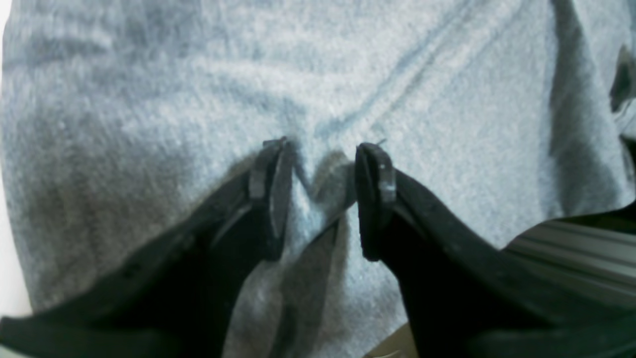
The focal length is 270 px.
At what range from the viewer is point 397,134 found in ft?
0.44

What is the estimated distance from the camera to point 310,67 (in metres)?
0.12

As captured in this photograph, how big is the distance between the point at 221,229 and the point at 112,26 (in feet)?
0.26

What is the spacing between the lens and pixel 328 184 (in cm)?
12.1

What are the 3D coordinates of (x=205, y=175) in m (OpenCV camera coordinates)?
(-0.044, -0.002, 0.100)

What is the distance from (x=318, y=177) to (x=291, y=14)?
7.0 centimetres

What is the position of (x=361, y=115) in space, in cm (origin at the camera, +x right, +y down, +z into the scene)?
(1.8, -3.1, 12.7)

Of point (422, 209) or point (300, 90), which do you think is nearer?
point (422, 209)

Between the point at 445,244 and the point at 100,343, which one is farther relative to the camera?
the point at 445,244

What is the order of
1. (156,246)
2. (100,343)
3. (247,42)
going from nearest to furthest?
(100,343) < (156,246) < (247,42)

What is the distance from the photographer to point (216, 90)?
0.330 feet

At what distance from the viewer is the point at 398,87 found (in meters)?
0.14

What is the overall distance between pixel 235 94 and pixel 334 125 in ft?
0.14

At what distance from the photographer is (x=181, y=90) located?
0.10 m

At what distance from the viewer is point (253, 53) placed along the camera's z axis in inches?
4.28

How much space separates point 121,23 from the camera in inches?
3.50

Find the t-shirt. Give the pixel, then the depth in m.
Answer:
[347, 75], 0.124 m

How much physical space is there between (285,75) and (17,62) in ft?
0.28
